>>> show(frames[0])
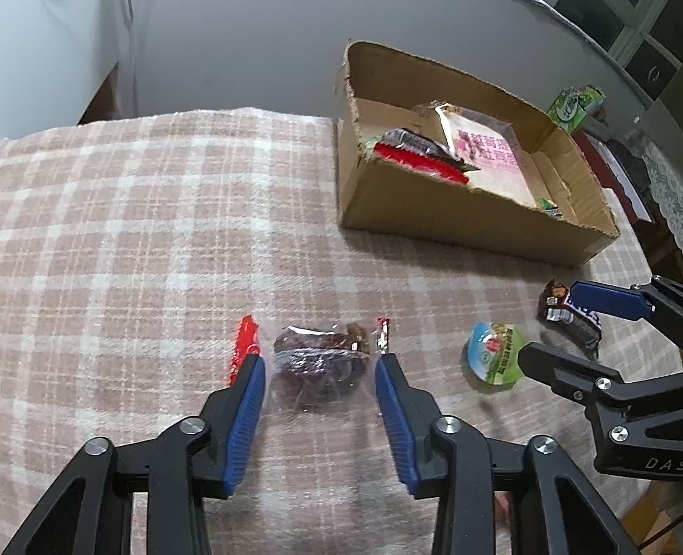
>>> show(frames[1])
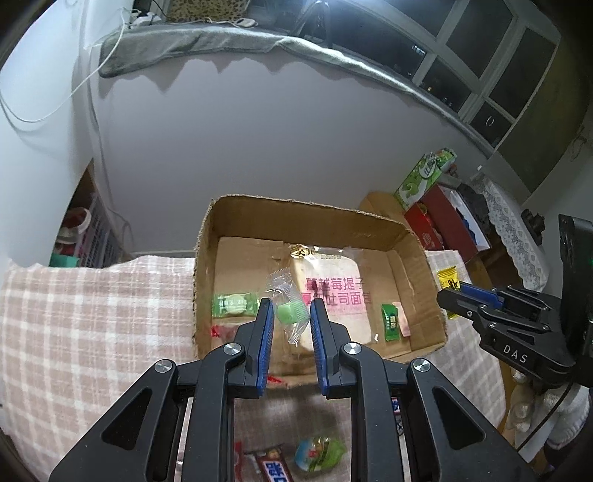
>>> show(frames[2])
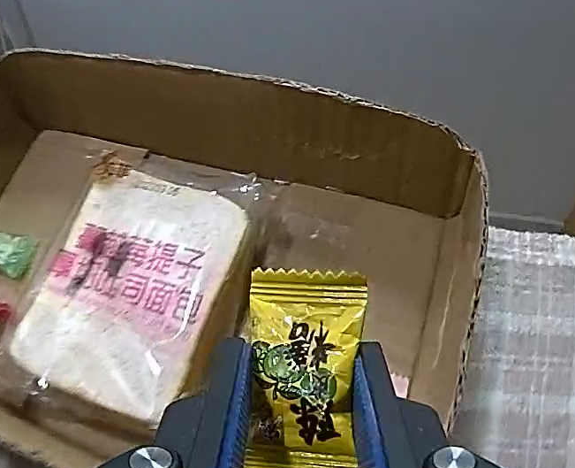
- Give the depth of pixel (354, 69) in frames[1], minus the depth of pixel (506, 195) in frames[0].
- 7.8 inches.
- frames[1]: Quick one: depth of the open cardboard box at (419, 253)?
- Approx. 10.5 inches.
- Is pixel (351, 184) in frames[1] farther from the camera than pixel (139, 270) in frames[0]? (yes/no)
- Yes.
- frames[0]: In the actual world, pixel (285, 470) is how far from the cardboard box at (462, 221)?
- Approx. 6.9 inches.
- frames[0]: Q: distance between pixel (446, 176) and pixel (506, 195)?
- Approx. 3.5 inches.
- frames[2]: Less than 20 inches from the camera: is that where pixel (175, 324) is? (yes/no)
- Yes.
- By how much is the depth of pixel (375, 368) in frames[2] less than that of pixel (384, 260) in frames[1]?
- 8.0 inches.
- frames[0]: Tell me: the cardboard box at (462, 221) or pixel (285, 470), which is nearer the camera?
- Pixel (285, 470).
